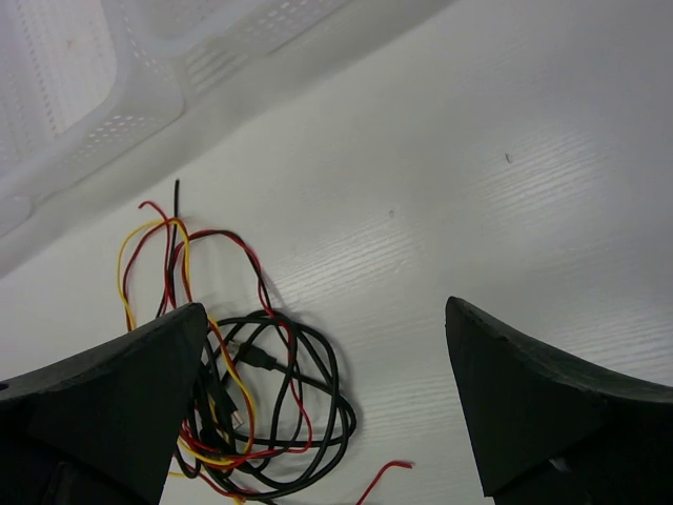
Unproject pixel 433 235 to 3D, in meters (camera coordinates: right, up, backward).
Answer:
(0.071, 0.015, -0.313)

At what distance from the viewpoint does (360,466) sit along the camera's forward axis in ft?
1.114

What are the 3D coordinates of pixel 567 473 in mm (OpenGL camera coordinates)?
(39, -38, -71)

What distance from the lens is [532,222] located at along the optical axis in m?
0.288

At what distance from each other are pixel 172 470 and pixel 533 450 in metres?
0.426

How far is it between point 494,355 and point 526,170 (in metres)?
0.223

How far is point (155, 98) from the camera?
1.180 feet

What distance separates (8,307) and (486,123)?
572 millimetres

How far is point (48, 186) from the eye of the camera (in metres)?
0.415

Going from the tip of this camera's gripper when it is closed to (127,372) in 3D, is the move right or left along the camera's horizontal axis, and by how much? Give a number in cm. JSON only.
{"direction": "left", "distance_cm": 4.3}

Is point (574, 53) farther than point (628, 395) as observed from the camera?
Yes

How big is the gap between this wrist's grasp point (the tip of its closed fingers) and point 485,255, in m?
0.188

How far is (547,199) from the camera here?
28.4 cm

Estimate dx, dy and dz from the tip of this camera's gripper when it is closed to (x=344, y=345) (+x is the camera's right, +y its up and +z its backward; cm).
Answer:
(1.0, -5.5, -19.3)

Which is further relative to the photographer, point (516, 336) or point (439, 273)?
point (439, 273)

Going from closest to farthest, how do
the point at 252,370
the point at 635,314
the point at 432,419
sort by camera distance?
the point at 635,314
the point at 432,419
the point at 252,370

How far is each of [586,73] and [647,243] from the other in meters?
0.119

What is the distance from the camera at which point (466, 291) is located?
30.5cm

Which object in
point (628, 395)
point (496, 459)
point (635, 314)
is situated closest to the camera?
point (628, 395)

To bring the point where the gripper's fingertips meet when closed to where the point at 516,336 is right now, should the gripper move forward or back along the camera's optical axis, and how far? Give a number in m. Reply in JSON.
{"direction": "back", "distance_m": 0.044}

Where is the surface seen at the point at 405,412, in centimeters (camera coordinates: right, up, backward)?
(5.2, -12.3, -32.4)

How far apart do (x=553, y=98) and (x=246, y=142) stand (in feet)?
0.807

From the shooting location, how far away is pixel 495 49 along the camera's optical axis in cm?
29.3

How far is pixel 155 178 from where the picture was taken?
0.411 m

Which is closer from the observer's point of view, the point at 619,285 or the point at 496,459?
the point at 496,459

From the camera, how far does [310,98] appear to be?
1.137 ft

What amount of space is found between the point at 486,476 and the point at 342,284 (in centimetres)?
23.7
